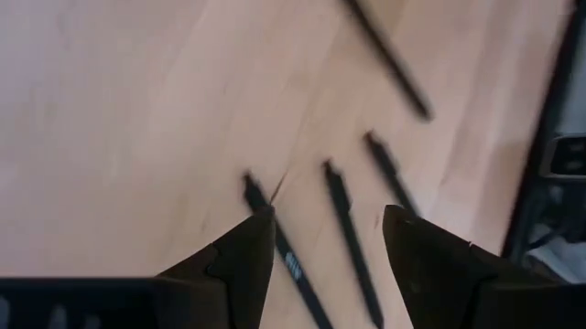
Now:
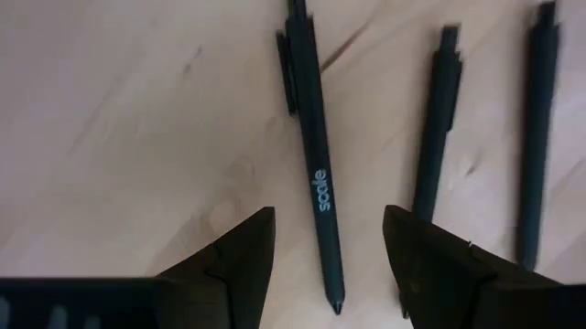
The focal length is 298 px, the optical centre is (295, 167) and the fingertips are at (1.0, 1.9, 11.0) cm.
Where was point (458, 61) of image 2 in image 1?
[336, 176]
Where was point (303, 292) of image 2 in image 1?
out of view
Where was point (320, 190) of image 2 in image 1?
[290, 268]
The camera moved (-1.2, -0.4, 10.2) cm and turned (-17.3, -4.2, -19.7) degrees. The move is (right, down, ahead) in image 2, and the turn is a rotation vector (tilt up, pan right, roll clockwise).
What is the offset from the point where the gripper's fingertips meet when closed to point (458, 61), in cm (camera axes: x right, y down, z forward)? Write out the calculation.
Match in image 1: (336, 176)
Lens distortion: small
Corrected for the turn = (336, 176) rotated by (17.3, 4.2, 19.7) degrees = (370, 103)
Disparity in x = 370 - 458 = -88 px
Pixels from centre = 370 - 295 = 75 px
Depth = (focal length * move right - pixels from centre * move ahead) / disparity = (298 * (-1.2) - 75 * 10.2) / (-88) = (-357.6 - 765) / (-88) = -1122.6 / (-88) = 12.8 cm
Right of the camera = (x - centre x) * depth / focal length = (458 - 295) * 12.8 / 298 = 7.0 cm
Down from the camera = (y - centre y) * depth / focal length = (61 - 167) * 12.8 / 298 = -4.6 cm
From the fingertips = (right, down, depth) - fingertips = (7.0, -4.6, 12.8) - (1.0, 1.9, 11.0) = (6.0, -6.5, 1.8) cm
Between the fingers? no
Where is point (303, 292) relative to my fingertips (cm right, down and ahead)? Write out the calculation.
Match in image 1: out of view, so can't triangulate
Depth by eye ≈ 16.8 cm
Right of the camera ≈ 0.5 cm
Down from the camera ≈ 7.2 cm
From the fingertips = (right, down, depth) - fingertips = (0.5, 7.2, 16.8) - (1.0, 1.9, 11.0) = (-0.5, 5.3, 5.8) cm
Between the fingers? no
